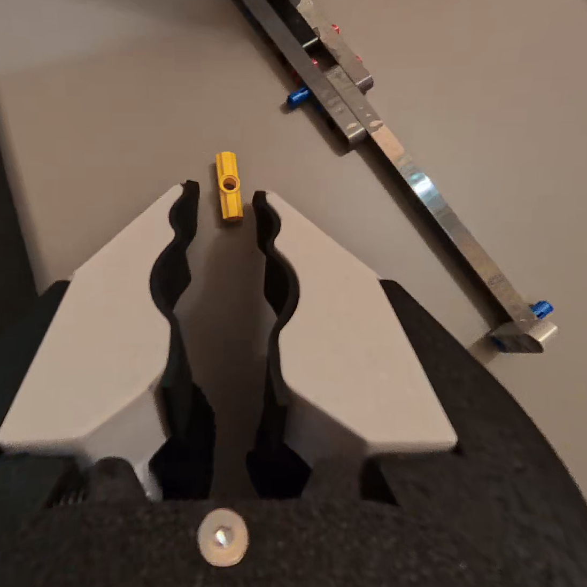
Depth estimate for the partly assembled beam at column 340, row 83, please.
1. 50.6 centimeters
2. 15.7 centimeters
3. 28.2 centimeters
=> 2.
Depth estimate for the yellow connector at column 228, row 185, please.
1. 15.0 centimeters
2. 6.9 centimeters
3. 1.5 centimeters
4. 3.2 centimeters
=> 1.
Depth estimate for the surface at column 445, row 18, please.
1. 6.6 centimeters
2. 17.8 centimeters
3. 10.8 centimeters
4. 29.2 centimeters
=> 2.
